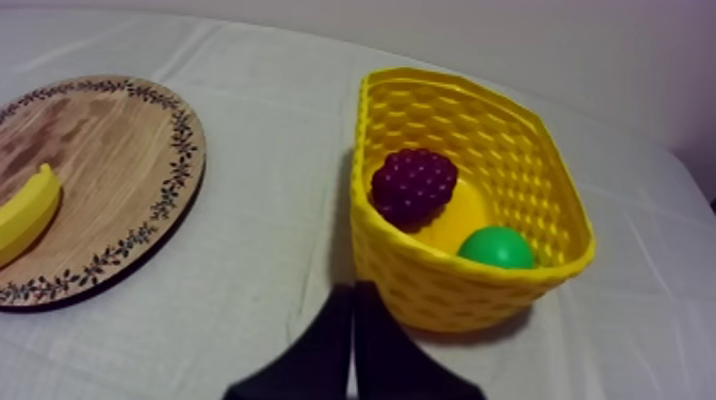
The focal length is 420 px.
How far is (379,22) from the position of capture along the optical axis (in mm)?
594

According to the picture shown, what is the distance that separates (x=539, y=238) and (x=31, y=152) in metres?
0.495

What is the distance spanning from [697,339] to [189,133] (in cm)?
60.8

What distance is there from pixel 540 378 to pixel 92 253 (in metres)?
0.365

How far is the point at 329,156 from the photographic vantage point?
41.4 centimetres

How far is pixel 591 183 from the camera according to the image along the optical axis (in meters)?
0.510

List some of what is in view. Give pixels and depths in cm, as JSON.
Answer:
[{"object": "yellow basket", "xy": [470, 289], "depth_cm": 23.5}]

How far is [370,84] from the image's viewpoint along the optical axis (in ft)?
1.117

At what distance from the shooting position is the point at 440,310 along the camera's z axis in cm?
26.2

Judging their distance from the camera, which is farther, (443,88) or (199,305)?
(443,88)

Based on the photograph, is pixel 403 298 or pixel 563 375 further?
pixel 563 375

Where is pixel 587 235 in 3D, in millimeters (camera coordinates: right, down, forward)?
(156, 24, 267)

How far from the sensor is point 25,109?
0.344 m

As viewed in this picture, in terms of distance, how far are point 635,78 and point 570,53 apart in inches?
5.80

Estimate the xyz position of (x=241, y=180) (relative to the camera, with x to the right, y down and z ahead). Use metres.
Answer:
(-0.117, -0.020, 0.364)

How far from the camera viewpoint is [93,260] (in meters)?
0.257

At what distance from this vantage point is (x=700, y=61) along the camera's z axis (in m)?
0.566

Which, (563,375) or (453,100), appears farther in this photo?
(453,100)
